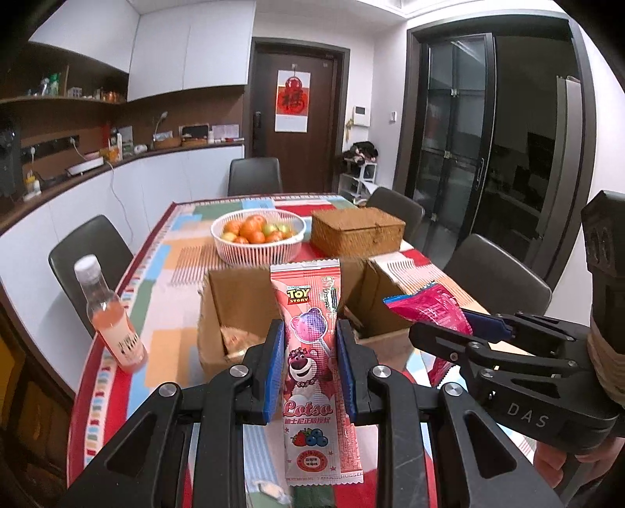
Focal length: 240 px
> For this image, is the camera closer to the point at (170, 157) or not, when compared with the point at (288, 149)? Answer yes or no.
yes
> Distance of the point at (310, 112) from the lens in m? No need to be exact.
2.1 meters
> Please compare the point at (277, 441) and the point at (460, 231) and say which is nearer to the camera.
the point at (277, 441)
> What distance is the point at (234, 76) from the camera at in m? No need to be exact.
1.3 meters
> Less than 0.6 meters from the camera: is that where the point at (132, 217) is? Answer yes or no.
no
> What's the distance between the point at (310, 112) and the point at (460, 231) in m? No need to be exact.
1.8 meters
